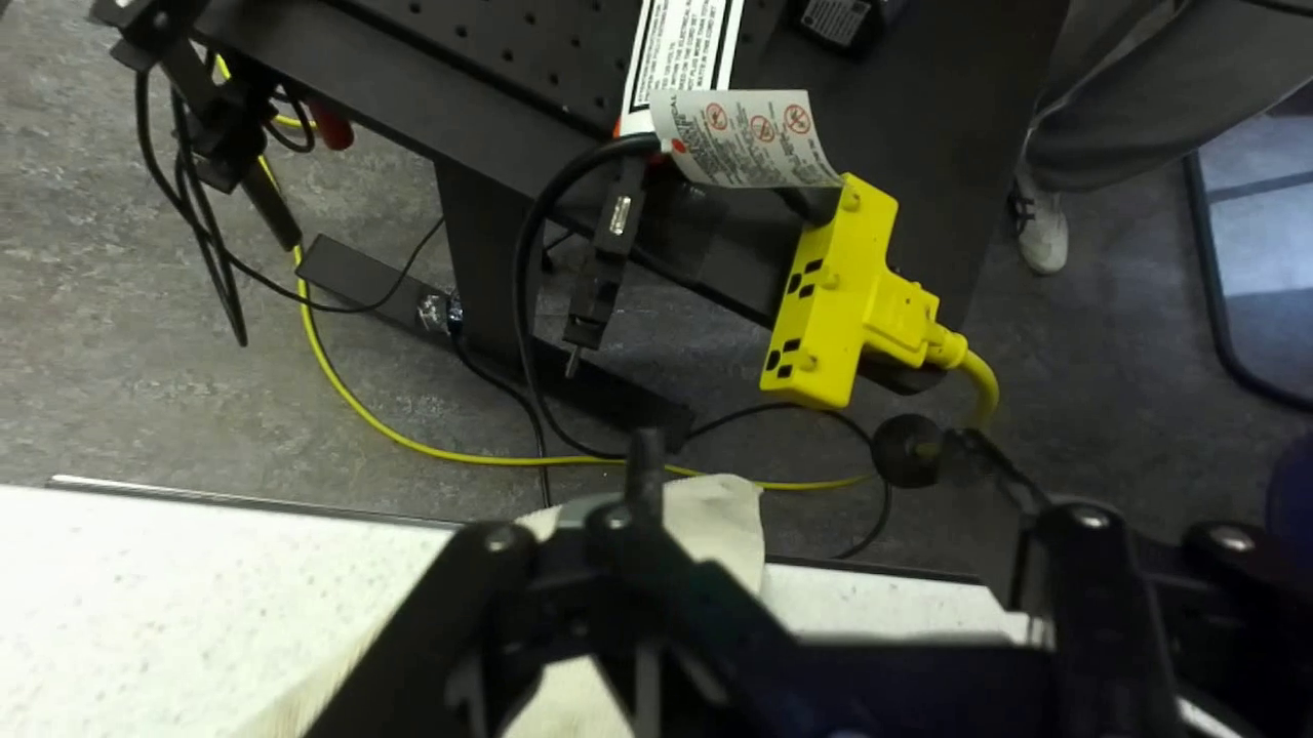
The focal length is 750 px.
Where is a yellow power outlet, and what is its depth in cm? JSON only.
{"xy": [836, 298], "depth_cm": 35.3}
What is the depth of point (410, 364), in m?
1.193
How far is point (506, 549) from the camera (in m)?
0.112
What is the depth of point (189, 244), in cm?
118.3
